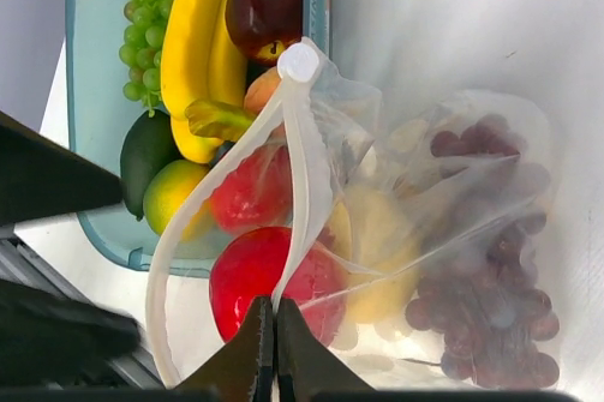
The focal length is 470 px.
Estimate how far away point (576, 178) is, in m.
0.309
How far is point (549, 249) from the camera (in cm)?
32.0
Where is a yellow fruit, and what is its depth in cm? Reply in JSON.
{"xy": [186, 48], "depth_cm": 37.5}
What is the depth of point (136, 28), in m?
0.417
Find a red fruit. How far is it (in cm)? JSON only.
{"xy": [245, 274], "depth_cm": 23.8}
